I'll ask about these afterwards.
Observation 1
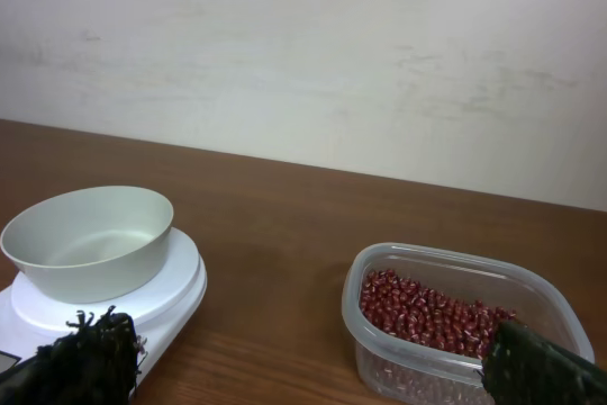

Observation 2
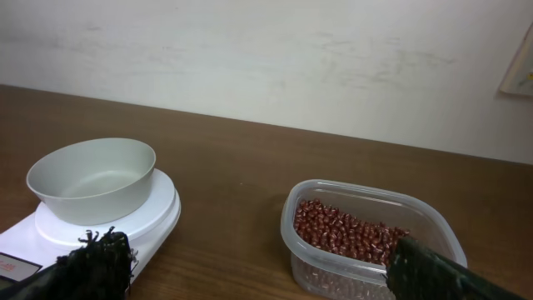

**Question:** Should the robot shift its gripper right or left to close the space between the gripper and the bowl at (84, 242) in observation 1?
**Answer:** left

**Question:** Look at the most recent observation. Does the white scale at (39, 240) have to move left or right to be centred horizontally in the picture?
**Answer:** right

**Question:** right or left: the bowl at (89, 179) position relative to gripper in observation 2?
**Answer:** left

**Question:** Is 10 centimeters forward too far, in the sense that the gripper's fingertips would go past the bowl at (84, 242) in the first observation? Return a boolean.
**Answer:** False

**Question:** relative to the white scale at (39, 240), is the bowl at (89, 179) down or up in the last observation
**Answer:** up

